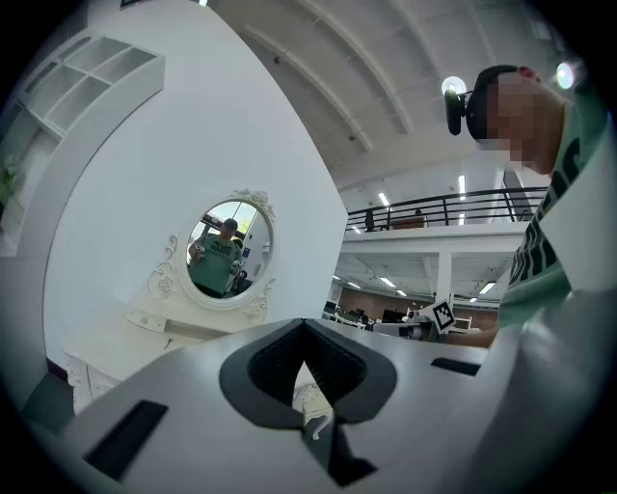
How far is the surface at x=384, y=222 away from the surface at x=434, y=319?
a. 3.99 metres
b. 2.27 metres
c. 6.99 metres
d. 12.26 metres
a
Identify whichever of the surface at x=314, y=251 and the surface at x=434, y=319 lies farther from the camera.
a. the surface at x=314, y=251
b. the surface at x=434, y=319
a
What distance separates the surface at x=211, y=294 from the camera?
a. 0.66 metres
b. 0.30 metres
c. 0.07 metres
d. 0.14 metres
a
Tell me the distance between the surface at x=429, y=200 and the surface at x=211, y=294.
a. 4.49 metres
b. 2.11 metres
a
